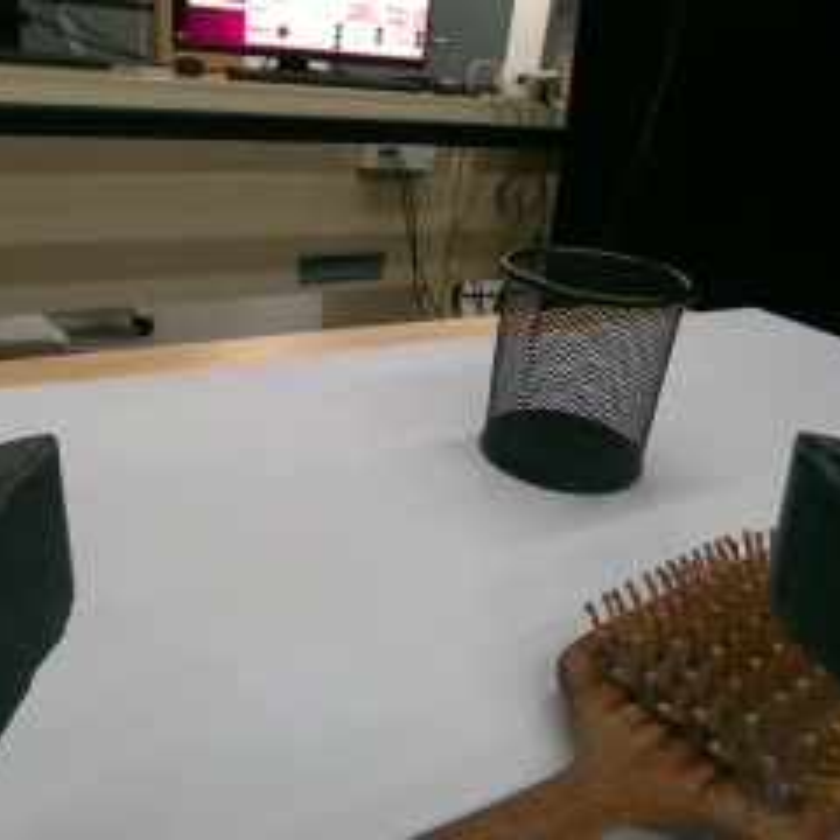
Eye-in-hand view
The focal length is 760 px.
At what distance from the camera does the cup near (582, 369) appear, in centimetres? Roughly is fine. Looks like 34 centimetres.
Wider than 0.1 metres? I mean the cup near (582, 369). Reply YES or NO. NO
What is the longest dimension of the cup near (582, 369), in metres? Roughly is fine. I'd put the cup near (582, 369) at 0.12 metres.
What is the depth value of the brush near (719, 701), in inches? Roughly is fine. 8 inches, roughly.
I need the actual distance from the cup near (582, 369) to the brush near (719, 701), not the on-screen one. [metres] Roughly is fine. roughly 0.16 metres
